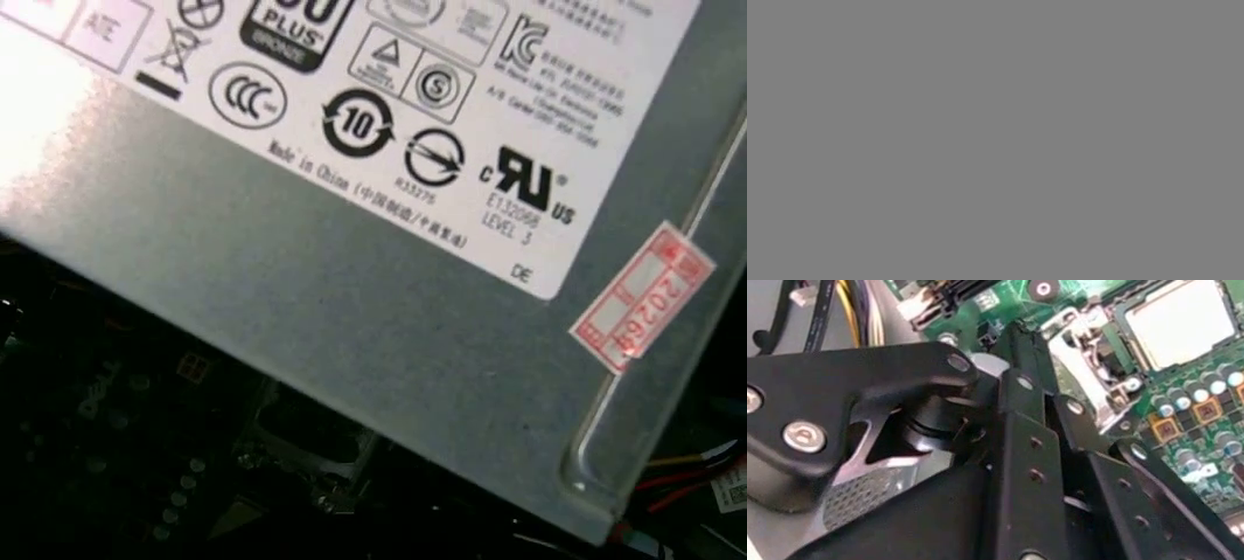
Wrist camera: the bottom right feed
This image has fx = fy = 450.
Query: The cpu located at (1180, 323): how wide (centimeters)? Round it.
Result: 3
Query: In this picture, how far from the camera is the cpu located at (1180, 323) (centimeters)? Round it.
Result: 17
